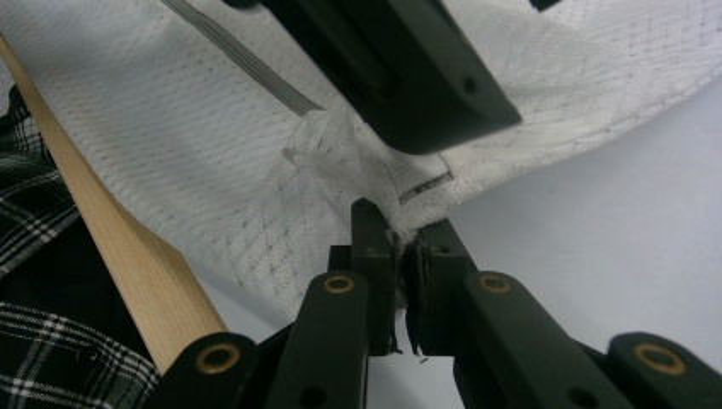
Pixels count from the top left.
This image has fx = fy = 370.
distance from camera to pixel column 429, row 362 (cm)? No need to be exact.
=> 13
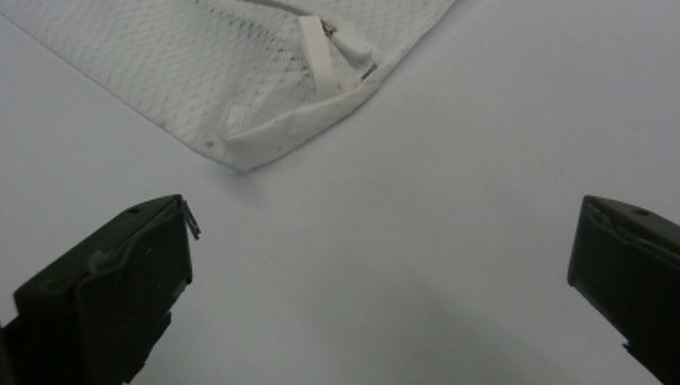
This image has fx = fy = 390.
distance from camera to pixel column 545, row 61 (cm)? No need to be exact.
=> 19
